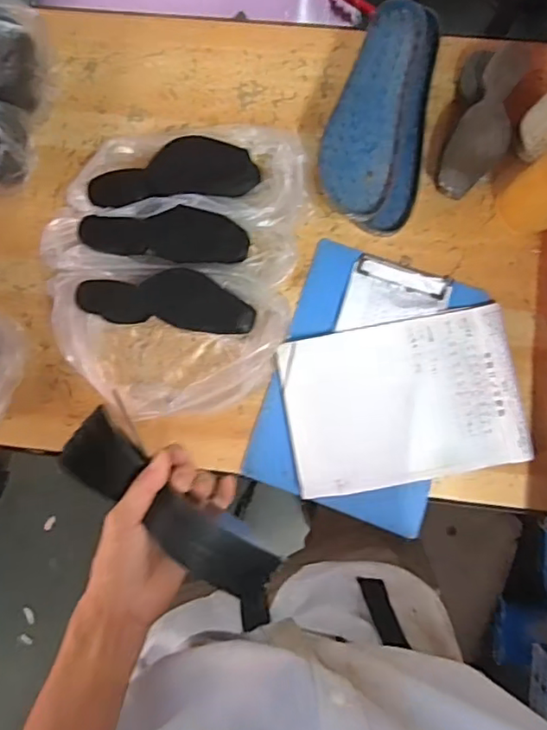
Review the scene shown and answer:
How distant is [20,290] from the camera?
765mm

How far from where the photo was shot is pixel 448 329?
0.72 metres

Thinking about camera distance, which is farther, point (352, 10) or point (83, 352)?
point (352, 10)

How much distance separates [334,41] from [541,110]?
0.29 m

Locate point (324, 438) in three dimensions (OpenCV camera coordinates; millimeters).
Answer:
(63, 88, 732)

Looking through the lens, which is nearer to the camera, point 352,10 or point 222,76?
point 222,76

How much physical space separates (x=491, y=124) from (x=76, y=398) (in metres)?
0.65

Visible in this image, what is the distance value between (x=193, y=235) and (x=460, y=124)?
1.238ft

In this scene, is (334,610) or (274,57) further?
(274,57)

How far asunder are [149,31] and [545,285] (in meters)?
0.64

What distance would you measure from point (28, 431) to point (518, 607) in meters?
1.18

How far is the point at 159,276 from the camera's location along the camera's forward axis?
675 millimetres

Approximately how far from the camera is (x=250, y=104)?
73.9cm

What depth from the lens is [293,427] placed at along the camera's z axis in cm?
73.4

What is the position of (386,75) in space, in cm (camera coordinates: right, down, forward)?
(13.8, -35.3, 66.1)

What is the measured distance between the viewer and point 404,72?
2.179 feet

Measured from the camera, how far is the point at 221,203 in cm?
66.3

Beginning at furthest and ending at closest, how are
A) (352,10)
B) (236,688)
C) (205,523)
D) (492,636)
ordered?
(492,636) > (352,10) > (205,523) > (236,688)

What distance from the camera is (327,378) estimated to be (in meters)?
0.73

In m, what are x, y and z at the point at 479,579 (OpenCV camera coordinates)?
(0.477, 0.490, 1.422)

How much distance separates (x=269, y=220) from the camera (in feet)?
2.21

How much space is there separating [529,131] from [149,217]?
1.555 feet

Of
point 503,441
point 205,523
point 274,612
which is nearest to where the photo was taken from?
point 205,523
